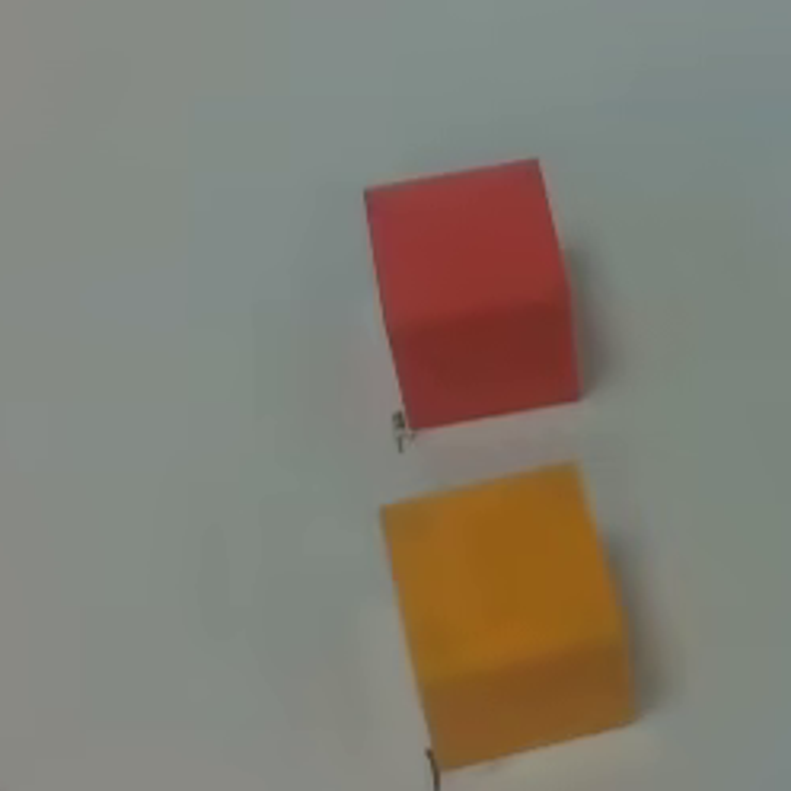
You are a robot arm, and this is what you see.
the red block width estimate (m) ... 0.040
the red block z-depth (m) ... 0.416
